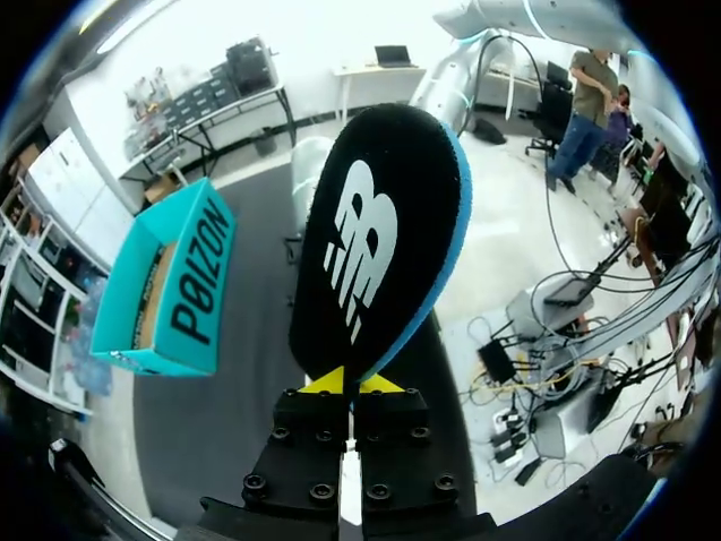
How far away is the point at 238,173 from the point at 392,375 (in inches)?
104.70

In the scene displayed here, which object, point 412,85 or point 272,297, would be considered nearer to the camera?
point 272,297

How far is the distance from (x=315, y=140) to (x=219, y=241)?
0.302m

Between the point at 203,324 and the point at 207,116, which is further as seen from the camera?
the point at 207,116

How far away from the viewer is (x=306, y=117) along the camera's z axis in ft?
8.085

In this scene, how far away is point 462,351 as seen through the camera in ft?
3.124

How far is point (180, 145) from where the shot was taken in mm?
2063

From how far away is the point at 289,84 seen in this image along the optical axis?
202.1cm

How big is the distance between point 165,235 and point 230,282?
33.0 centimetres

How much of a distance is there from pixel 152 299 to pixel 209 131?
2851 mm

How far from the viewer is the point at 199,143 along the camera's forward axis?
2219mm

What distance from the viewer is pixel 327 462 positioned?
55 millimetres

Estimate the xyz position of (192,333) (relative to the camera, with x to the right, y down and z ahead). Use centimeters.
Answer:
(-28.5, 10.5, 32.4)

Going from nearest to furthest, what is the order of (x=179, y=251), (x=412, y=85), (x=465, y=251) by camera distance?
1. (x=179, y=251)
2. (x=465, y=251)
3. (x=412, y=85)

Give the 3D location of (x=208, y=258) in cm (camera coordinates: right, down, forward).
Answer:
(-30.9, -2.6, 41.9)

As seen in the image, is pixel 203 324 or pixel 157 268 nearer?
pixel 203 324

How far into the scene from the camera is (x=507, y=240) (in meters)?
1.378

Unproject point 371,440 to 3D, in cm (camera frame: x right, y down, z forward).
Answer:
(0.4, 5.6, 6.4)

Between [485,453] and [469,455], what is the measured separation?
725 millimetres

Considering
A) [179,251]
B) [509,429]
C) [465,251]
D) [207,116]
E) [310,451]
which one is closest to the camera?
[310,451]

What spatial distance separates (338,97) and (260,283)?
279.2 centimetres

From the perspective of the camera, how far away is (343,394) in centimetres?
8.8

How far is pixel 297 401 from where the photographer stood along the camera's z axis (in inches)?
3.11
